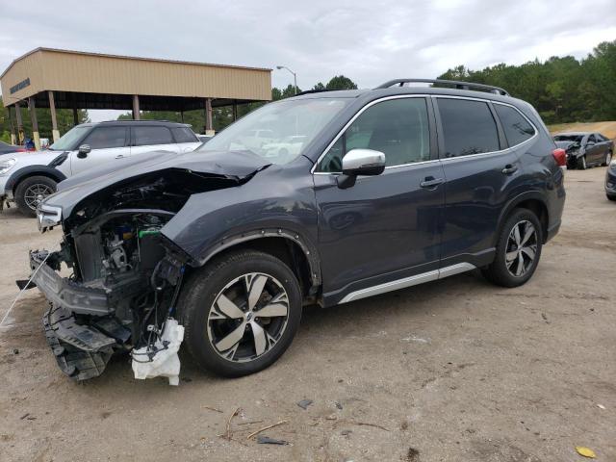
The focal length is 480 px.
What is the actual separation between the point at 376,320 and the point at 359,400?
1240 millimetres

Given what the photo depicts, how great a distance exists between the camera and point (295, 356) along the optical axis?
3.45 meters

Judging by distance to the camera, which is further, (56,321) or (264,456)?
(56,321)

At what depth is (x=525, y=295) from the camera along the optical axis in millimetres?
4668

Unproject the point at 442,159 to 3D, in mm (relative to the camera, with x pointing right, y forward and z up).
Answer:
(1102, 3953, 588)

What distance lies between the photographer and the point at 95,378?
3.19 metres

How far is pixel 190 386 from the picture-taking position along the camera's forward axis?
10.1 ft

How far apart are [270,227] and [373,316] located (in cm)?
158

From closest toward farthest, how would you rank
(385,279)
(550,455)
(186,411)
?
(550,455)
(186,411)
(385,279)

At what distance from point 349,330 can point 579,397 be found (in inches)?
64.7

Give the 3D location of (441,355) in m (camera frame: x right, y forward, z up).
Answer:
(0.95, 3.45, -0.89)

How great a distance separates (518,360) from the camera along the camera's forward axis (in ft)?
11.0

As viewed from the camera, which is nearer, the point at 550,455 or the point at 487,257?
the point at 550,455

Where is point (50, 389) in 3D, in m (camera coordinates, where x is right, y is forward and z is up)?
(-1.64, 3.07, -1.01)

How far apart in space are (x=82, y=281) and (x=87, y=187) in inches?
26.0

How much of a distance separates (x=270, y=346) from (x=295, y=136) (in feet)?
5.03

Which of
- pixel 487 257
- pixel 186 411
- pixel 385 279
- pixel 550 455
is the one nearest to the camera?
pixel 550 455

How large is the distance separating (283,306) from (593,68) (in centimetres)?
6796

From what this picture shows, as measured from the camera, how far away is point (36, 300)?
15.1 ft

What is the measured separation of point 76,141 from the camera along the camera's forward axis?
31.2 ft

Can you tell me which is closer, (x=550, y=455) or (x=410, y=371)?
(x=550, y=455)

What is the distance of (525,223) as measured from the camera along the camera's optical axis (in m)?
4.69

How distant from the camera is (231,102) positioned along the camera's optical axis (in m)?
34.2
